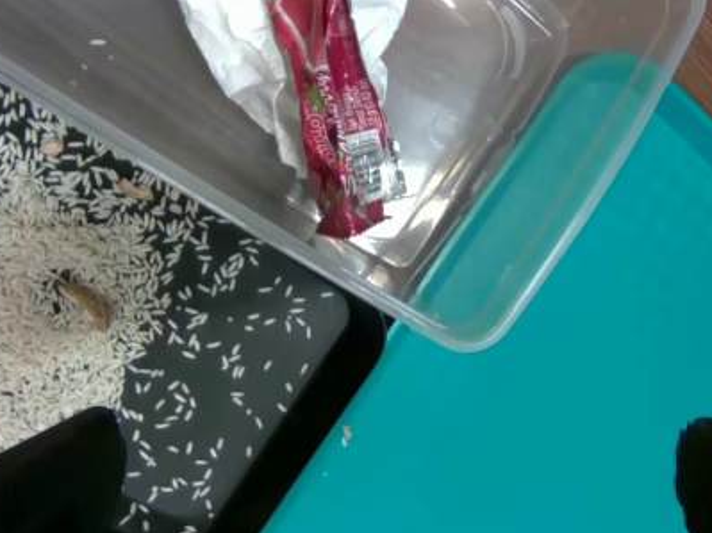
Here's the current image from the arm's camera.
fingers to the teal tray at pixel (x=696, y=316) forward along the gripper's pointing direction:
249 millimeters
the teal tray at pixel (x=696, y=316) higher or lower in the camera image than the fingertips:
higher
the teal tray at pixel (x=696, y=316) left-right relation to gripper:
right
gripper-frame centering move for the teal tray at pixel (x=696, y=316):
right by 193 millimeters / down by 144 millimeters
